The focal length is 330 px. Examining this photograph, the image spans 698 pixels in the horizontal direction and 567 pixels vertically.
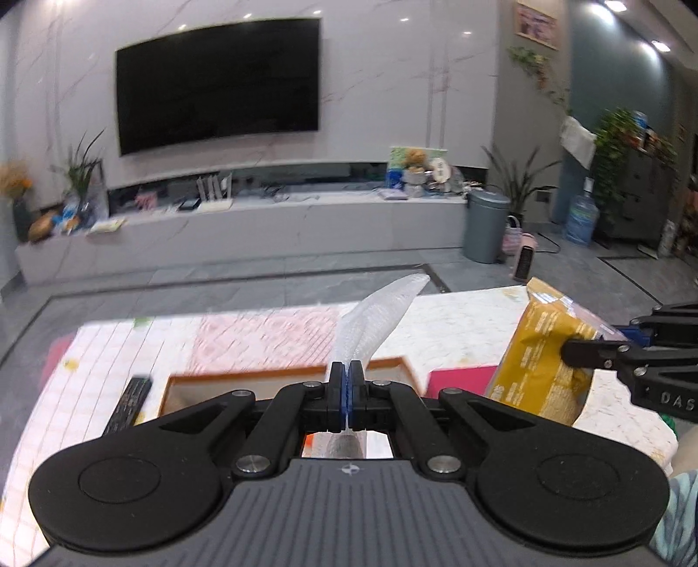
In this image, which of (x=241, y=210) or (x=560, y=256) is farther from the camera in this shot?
(x=560, y=256)

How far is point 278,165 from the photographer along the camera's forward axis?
5.827ft

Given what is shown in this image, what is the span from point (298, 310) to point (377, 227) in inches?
49.27

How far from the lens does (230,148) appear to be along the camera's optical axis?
1650mm

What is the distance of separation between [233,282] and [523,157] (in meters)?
2.073

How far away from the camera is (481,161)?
6.270 feet

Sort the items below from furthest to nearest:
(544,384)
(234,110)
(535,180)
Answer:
(535,180), (234,110), (544,384)

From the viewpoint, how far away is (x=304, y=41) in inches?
51.75

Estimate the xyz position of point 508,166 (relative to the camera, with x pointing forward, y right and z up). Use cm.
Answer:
(194.5, 112.2, 89.7)

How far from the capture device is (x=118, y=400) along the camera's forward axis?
0.399 m

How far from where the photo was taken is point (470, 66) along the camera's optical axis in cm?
155.7

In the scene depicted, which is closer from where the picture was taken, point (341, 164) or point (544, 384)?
point (544, 384)

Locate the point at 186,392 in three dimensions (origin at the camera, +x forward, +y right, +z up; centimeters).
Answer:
(34.4, -19.3, -11.8)

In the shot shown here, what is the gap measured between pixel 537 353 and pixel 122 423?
0.492 meters

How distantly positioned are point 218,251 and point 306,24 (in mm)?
1361

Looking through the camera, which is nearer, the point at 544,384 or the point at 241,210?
the point at 544,384

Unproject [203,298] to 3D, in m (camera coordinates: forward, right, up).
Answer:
(1.436, -0.681, -0.018)

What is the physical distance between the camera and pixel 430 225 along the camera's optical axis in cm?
182.8

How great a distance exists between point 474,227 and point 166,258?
179.2 cm

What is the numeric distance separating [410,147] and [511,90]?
876 mm

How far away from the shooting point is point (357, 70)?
4.978 feet

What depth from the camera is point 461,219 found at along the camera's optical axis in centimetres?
183.7

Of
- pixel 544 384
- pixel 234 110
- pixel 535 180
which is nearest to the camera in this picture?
pixel 544 384
